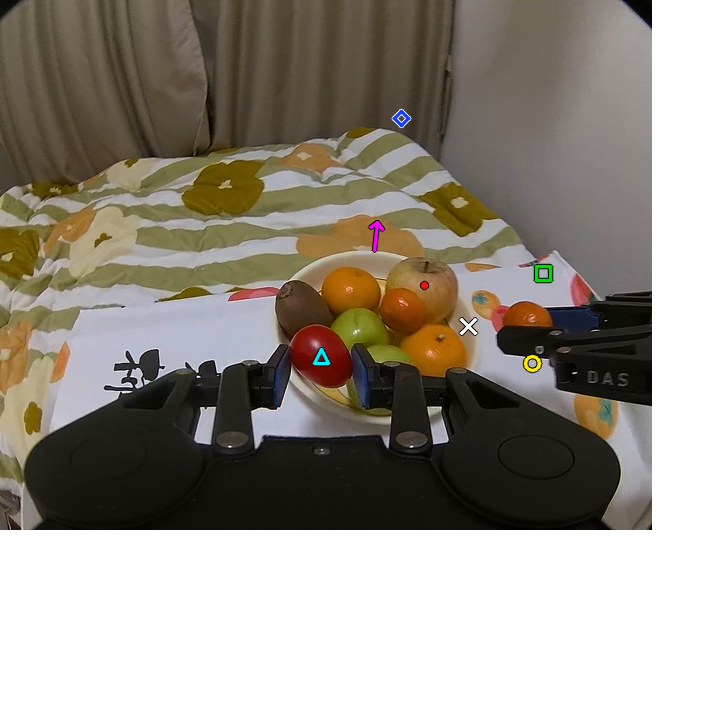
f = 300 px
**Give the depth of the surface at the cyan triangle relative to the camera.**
5.4 inches

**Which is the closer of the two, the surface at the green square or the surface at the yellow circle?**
the surface at the yellow circle

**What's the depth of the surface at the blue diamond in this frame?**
48.2 inches

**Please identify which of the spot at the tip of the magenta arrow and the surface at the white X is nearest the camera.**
the surface at the white X

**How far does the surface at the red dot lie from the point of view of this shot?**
10.5 inches

